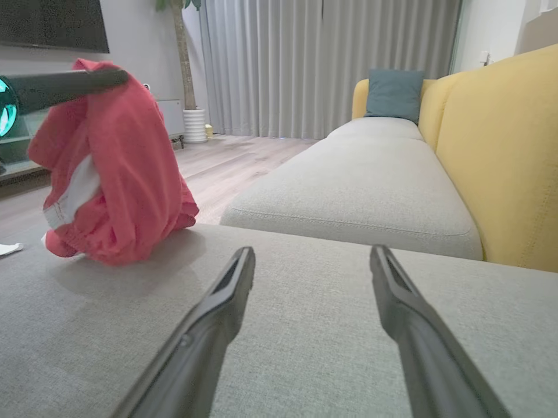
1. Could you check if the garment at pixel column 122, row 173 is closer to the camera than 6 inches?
nope
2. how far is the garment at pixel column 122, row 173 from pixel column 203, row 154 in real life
It's about 109.6 inches.
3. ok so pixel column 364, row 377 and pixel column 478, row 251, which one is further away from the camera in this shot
Pixel column 478, row 251 sits farther back.
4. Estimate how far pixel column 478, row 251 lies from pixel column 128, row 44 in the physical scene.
Somewhere around 133.6 inches.
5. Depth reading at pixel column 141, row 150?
11.2 inches.
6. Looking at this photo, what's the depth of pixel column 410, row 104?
Around 93.8 inches.
